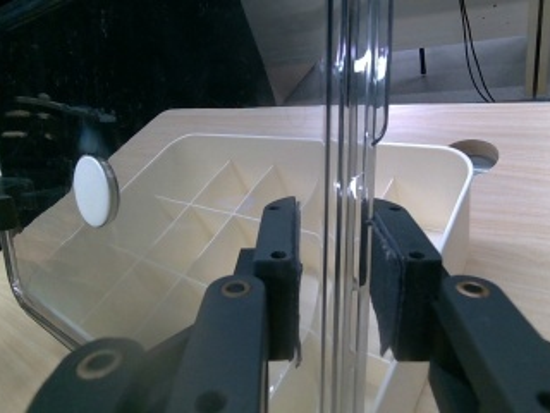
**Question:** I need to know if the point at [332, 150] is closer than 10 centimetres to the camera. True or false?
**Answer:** true

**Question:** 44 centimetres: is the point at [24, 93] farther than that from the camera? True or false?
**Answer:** false

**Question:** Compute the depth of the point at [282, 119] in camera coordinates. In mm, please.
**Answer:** about 133 millimetres

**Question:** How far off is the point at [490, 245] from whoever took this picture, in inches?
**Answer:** about 9.8 inches

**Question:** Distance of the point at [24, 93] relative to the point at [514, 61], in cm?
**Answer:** about 171.6 centimetres

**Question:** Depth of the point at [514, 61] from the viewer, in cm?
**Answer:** about 143.9 centimetres

